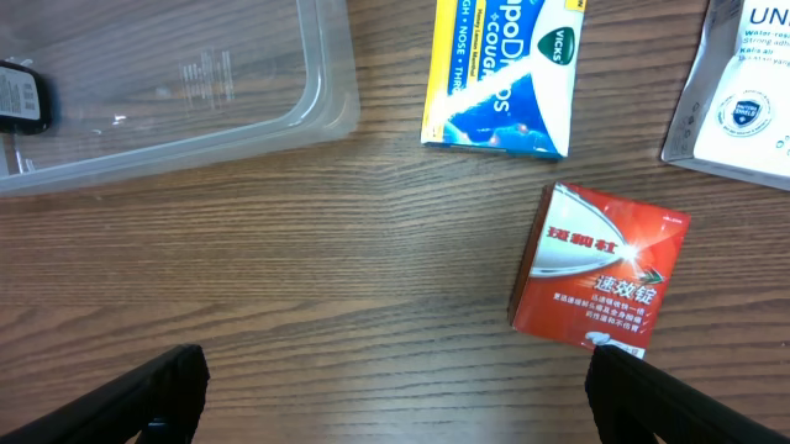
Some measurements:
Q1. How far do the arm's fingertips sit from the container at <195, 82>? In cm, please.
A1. Straight-line range from the fingertips to the container at <195, 82>: 28.0 centimeters.

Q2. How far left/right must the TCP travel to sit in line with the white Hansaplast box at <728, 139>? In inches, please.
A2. The lateral move that lines the hand up with the white Hansaplast box at <728, 139> is 6.4 inches right.

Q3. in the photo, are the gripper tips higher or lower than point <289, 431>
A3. In the photo, the gripper tips appear higher than point <289, 431>.

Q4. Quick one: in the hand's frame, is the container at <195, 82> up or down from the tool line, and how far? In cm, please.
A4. The up/down move of the end effector in its own frame that lines it up with the container at <195, 82> is 4.2 centimeters up.

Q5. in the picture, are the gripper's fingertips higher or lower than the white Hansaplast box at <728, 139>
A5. In the picture, the gripper's fingertips appear lower than the white Hansaplast box at <728, 139>.

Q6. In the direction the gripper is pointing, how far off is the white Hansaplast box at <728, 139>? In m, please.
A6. The axial distance from the jaws to the white Hansaplast box at <728, 139> is 0.121 meters.

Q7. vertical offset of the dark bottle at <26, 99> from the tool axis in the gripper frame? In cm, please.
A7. In the end effector's frame, the vertical correction needed to align with the dark bottle at <26, 99> is 3.0 centimeters up.

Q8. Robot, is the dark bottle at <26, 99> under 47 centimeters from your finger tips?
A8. yes

